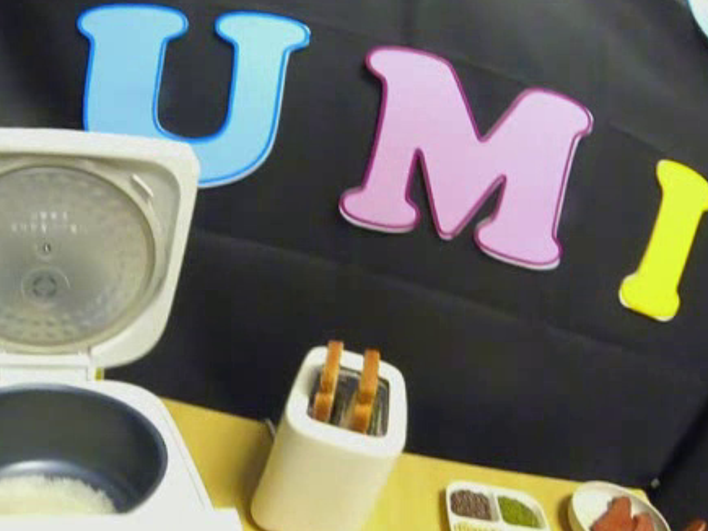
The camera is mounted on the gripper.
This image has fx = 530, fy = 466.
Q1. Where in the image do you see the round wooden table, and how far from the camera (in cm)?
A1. Round wooden table not found.

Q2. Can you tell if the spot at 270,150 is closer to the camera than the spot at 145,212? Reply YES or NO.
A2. NO.

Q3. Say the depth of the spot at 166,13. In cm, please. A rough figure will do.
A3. Around 64 centimetres.

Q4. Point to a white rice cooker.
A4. 54,525

